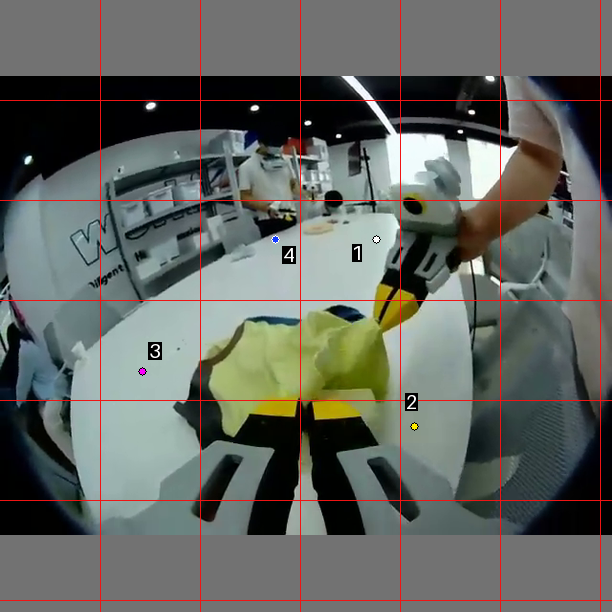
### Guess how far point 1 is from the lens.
92.9 centimeters

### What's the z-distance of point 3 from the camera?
35.5 centimeters

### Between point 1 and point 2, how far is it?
89.4 centimeters

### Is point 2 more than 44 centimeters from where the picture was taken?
No

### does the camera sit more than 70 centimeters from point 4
Yes

